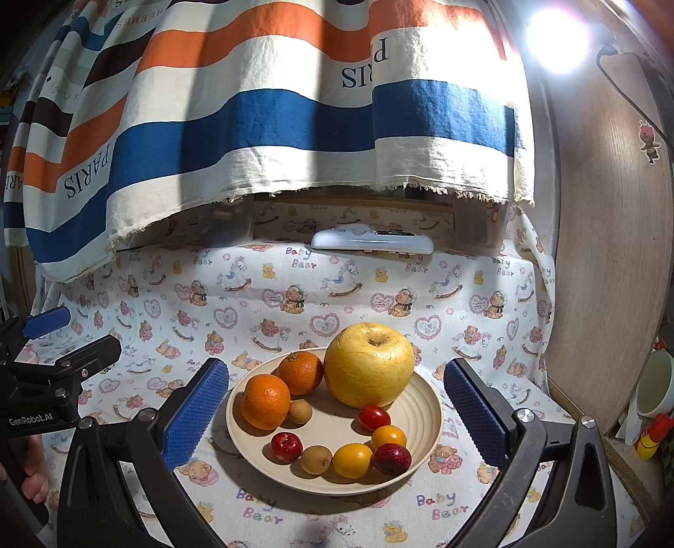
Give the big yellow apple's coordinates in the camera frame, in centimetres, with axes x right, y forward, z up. (2.7, 21.2, -6.8)
